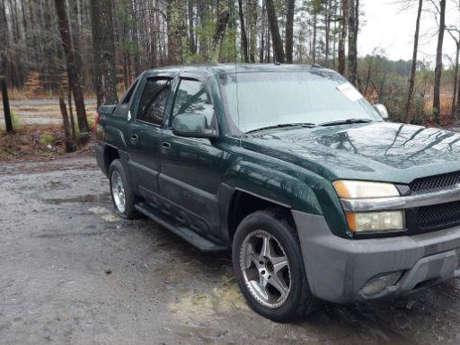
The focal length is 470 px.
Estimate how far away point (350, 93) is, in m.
4.746
